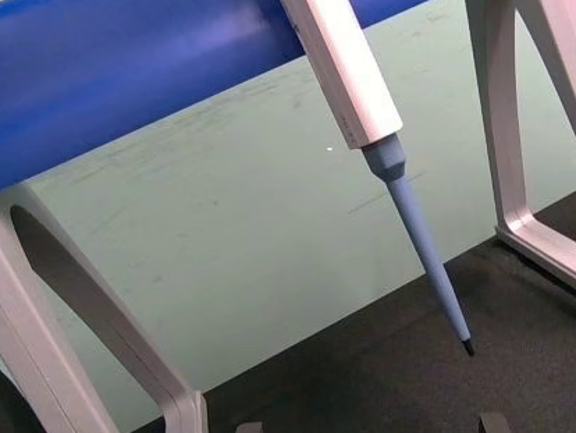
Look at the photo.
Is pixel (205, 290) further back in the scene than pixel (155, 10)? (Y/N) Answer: Y
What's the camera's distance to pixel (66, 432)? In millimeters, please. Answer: 247 mm
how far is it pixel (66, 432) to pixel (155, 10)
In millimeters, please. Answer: 185 mm
